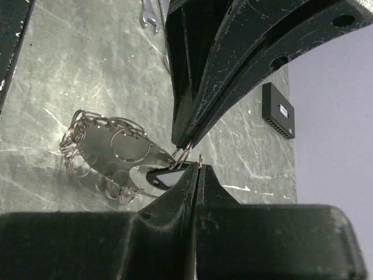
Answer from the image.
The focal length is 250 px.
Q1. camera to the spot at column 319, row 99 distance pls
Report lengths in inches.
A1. ~29.1 inches

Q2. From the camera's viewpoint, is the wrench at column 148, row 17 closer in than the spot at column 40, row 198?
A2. no

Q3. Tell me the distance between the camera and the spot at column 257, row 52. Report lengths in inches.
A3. ~4.3 inches

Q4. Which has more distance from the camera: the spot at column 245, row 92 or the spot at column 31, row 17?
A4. the spot at column 31, row 17

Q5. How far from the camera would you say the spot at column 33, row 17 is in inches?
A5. ~10.5 inches

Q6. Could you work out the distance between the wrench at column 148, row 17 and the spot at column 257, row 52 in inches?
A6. ~12.4 inches

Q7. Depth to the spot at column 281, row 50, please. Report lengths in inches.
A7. ~4.3 inches

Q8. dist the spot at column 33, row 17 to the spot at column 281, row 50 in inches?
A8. ~10.4 inches

